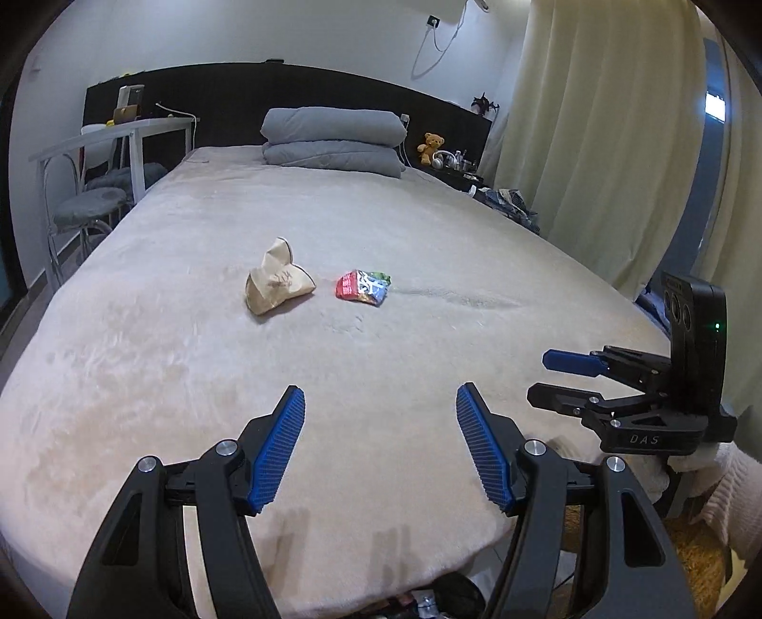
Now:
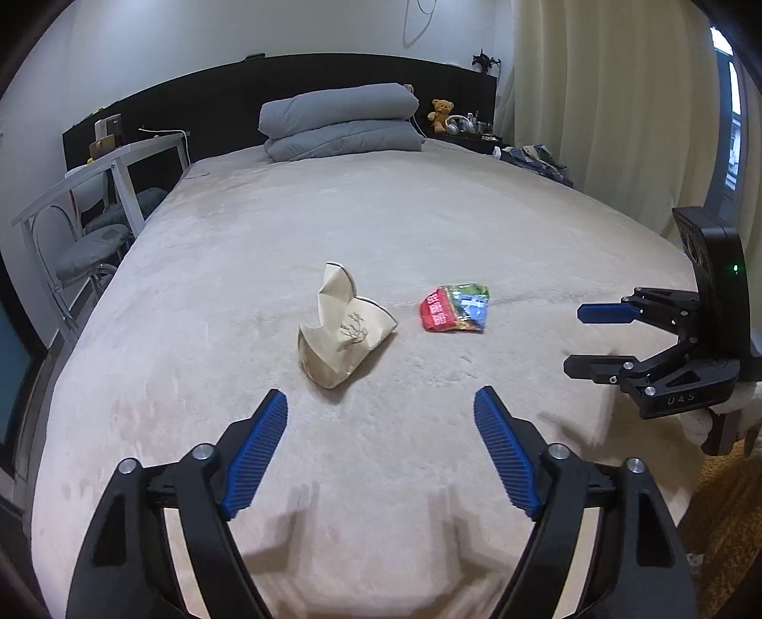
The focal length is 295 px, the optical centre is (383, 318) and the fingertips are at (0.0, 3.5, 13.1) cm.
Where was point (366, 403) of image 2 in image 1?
[280, 328]
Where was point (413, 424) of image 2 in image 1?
[306, 347]
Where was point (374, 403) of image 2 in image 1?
[285, 329]
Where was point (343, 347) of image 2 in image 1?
[272, 284]
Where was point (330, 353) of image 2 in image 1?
[263, 285]
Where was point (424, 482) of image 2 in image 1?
[303, 379]
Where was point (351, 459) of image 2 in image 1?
[260, 356]
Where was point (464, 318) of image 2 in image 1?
[365, 293]
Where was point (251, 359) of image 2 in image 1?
[214, 291]
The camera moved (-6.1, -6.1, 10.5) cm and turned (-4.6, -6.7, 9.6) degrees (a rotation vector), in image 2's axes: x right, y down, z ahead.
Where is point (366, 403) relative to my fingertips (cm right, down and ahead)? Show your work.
Same point in image 1: (280, 328)
Lens distortion: small
Without the rotation = (280, 328) rotated by (4.6, 6.7, -9.6) degrees = (318, 318)
Disparity in y = 318 - 403 = -85 px
Pixels from centre = 318 - 318 = 0 px
Depth = (focal length * move down - pixels from centre * move ahead) / disparity = (295 * (-6.1) - 0 * 10.5) / (-85) = (-1799.5 - 0) / (-85) = -1799.5 / (-85) = 21.2 cm
Right of the camera ≈ -1.2 cm
Down from the camera ≈ 6.3 cm
Offset = (right, down, depth) - fingertips = (-1.2, 6.3, 21.2) - (0.0, 3.5, 13.1) = (-1.2, 2.8, 8.1) cm
Between the fingers? no
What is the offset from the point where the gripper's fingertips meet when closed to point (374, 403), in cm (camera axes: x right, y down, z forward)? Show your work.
Same point in image 1: (285, 329)
Lens distortion: small
Without the rotation = (285, 329) rotated by (4.6, 6.7, -9.6) degrees = (323, 318)
Disparity in y = 318 - 403 = -85 px
Pixels from centre = 318 - 318 = 0 px
Depth = (focal length * move down - pixels from centre * move ahead) / disparity = (295 * (-6.1) - 0 * 10.5) / (-85) = (-1799.5 - 0) / (-85) = -1799.5 / (-85) = 21.2 cm
Right of the camera ≈ -0.7 cm
Down from the camera ≈ 6.3 cm
Offset = (right, down, depth) - fingertips = (-0.7, 6.3, 21.2) - (0.0, 3.5, 13.1) = (-0.7, 2.8, 8.1) cm
Between the fingers? no
